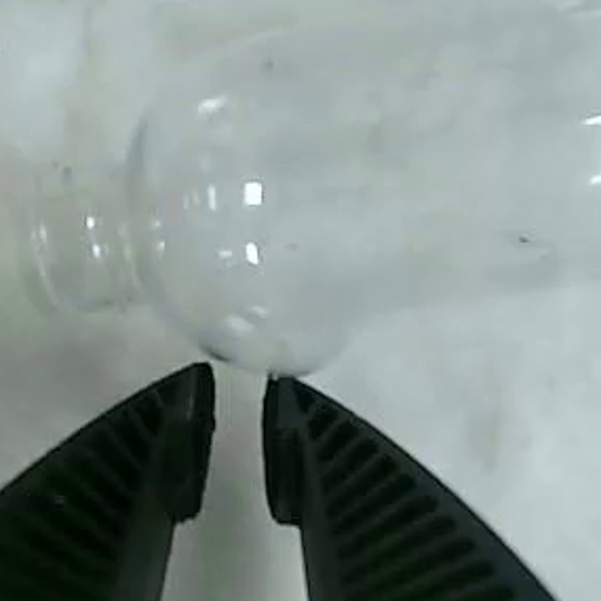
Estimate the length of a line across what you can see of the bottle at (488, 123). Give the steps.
Real span ≈ 5.2 cm
Opposite edges: (470, 13), (515, 287)
Apparent span = √((515 − 470)² + (287 − 13)²) = 278 px
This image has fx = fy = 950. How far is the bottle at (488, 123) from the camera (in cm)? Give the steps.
Depth = focal length × real span / apparent span = 950 × 5.2 / 278 = 17.8 cm
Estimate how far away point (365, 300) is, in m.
0.18
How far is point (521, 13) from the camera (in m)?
0.18
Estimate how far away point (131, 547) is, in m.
0.10
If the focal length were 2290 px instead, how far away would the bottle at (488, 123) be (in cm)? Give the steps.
Depth = focal length × real span / apparent span = 2290 × 5.2 / 278 = 42.8 cm
